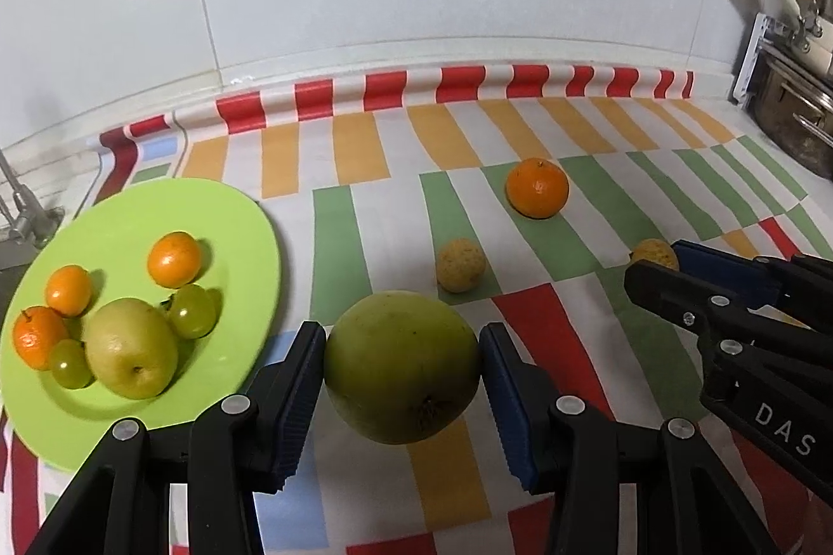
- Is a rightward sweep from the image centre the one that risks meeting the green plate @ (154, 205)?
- No.
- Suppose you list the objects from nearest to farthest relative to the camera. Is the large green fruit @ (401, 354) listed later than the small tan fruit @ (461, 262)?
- No.
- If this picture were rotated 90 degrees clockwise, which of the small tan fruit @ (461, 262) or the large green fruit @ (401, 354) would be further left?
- The large green fruit.
